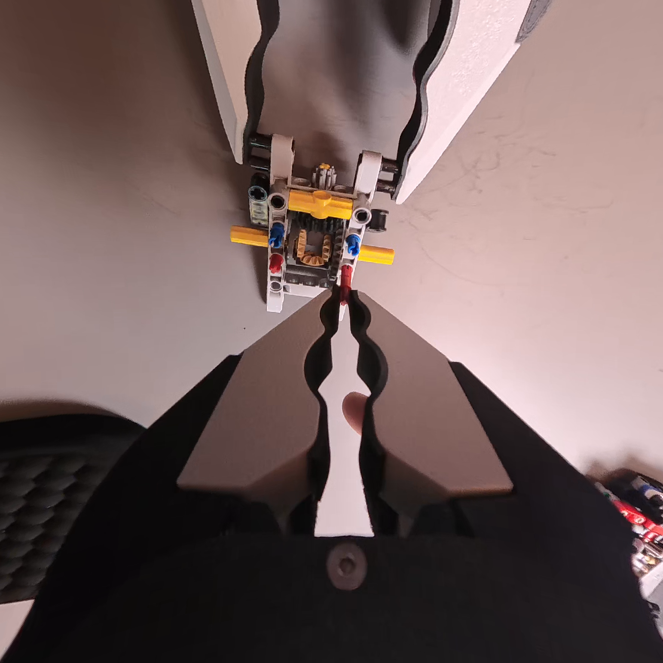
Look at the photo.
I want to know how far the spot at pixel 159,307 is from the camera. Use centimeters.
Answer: about 18.7 cm
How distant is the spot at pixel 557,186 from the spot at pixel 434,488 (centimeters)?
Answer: about 17.5 cm
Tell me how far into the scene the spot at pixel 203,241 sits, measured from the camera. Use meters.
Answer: about 0.175 m
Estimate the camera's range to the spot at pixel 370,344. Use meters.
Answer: about 0.101 m
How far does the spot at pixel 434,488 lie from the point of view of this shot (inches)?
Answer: about 2.5 in
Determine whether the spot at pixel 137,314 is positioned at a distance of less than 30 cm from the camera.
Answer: yes
